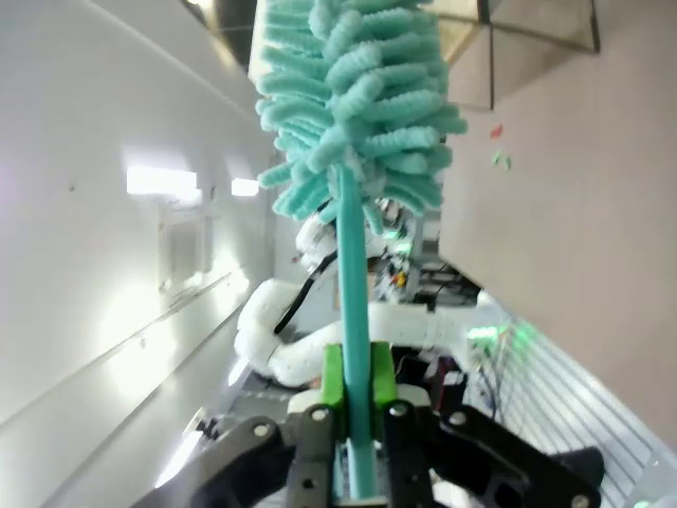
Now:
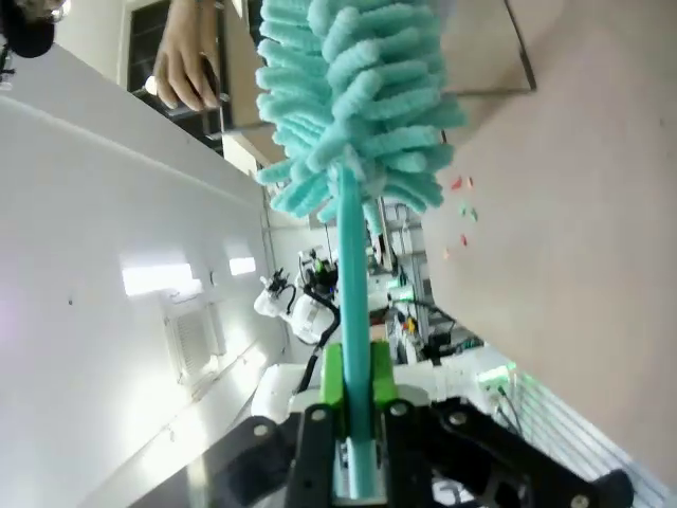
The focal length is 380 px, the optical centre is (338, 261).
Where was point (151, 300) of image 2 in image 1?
[150, 202]
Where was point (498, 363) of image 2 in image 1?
[489, 323]
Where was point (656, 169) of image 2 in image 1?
out of view
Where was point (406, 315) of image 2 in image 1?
[398, 269]
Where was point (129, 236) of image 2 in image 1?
[140, 135]
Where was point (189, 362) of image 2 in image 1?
[175, 272]
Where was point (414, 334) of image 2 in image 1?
[400, 289]
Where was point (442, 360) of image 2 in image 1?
[437, 307]
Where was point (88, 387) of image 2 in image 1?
[71, 278]
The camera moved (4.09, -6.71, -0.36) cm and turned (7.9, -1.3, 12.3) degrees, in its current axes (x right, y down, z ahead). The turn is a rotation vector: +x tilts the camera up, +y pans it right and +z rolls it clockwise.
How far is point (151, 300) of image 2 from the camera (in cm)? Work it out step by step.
Match in image 1: (150, 202)
Lens distortion: too large to triangulate
Depth ≈ 262.2 cm
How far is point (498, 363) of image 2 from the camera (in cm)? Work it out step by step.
Match in image 1: (489, 323)
Lens distortion: too large to triangulate
Depth ≈ 91.2 cm
